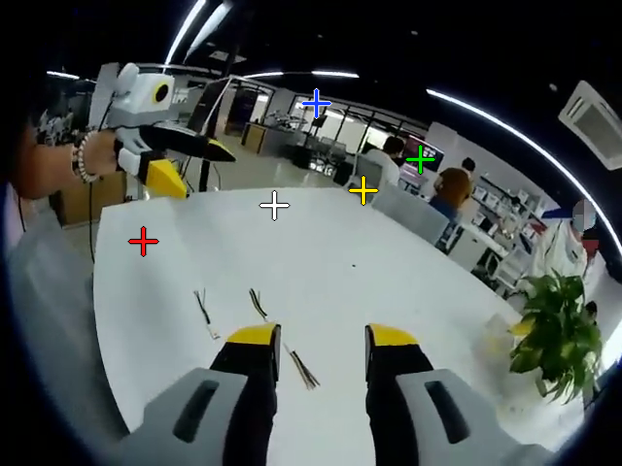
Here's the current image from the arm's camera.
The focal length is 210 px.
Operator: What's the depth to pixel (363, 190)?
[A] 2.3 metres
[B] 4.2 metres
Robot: [A]
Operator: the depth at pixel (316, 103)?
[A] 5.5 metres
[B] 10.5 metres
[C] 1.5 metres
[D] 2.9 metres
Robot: [A]
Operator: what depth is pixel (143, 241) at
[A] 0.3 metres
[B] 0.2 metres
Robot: [A]
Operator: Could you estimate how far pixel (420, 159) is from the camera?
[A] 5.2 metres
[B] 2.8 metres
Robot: [B]
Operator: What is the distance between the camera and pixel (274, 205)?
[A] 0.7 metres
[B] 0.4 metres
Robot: [A]
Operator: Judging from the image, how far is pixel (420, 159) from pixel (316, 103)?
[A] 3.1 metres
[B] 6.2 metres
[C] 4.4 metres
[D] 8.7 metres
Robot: [C]
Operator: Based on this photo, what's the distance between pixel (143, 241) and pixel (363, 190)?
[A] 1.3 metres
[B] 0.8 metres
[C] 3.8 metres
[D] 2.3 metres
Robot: [D]
